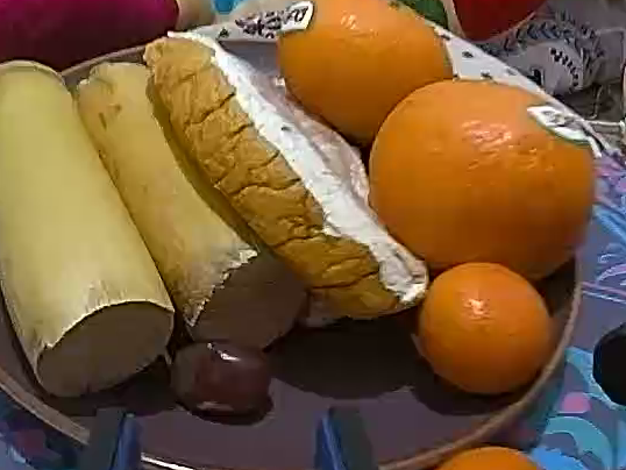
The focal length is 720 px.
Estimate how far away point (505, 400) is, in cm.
16.3
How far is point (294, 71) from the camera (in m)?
0.228
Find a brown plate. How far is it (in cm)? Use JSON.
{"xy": [298, 382], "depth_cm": 18.2}
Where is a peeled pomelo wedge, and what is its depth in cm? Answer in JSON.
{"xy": [277, 186], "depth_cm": 16.1}
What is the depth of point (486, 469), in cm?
13.8
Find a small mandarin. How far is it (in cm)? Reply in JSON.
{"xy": [483, 328], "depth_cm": 15.9}
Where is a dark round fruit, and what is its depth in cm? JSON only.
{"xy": [221, 378], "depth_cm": 16.7}
